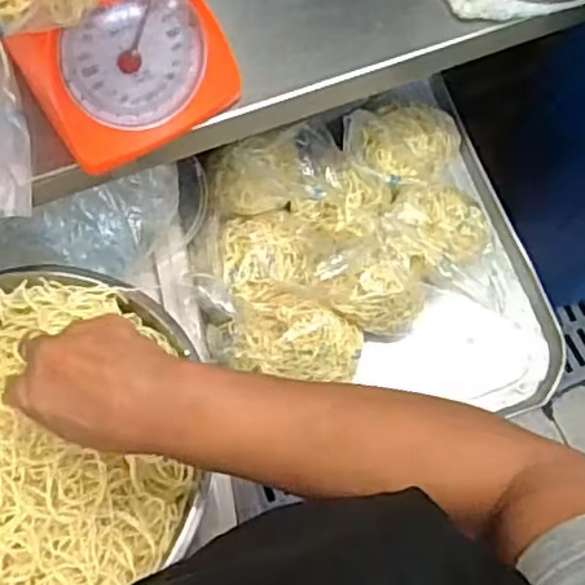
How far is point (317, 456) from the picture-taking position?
373 millimetres

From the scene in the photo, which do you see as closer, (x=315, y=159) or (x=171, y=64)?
(x=171, y=64)

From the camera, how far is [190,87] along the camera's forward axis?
0.531 metres

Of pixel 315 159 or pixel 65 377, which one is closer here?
pixel 65 377

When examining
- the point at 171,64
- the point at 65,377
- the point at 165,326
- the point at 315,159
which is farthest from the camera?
the point at 315,159

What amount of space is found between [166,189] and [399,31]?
0.247 meters

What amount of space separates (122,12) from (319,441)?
319mm

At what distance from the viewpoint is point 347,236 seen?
71.6cm

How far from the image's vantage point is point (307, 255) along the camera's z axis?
728mm

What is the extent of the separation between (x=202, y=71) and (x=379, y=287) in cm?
28.0

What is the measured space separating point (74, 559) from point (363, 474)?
0.253m

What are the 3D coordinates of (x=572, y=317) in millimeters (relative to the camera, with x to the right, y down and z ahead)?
(548, 46, 1414)

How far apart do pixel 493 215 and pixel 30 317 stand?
0.507 metres

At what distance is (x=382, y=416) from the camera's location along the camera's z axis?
1.222 feet

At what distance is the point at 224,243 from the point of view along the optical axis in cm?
73.9

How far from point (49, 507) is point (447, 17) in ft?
1.616

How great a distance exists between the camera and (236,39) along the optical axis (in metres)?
0.596

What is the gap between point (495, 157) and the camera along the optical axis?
1392mm

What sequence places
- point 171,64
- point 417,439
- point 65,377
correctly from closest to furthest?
point 417,439, point 65,377, point 171,64

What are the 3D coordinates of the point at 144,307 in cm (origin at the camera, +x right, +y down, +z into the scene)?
(-11.9, 1.1, 58.1)

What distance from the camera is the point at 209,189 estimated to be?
73.9cm

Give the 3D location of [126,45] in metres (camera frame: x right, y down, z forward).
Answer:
(-0.117, -0.174, 0.497)
